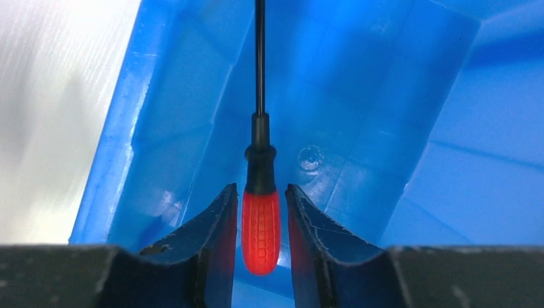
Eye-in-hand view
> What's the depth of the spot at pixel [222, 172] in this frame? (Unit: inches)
approx. 7.6 in
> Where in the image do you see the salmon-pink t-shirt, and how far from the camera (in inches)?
I don't see any salmon-pink t-shirt in this image.
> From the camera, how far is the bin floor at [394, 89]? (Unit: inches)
approx. 7.4 in
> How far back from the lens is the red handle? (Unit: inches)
approx. 5.6 in
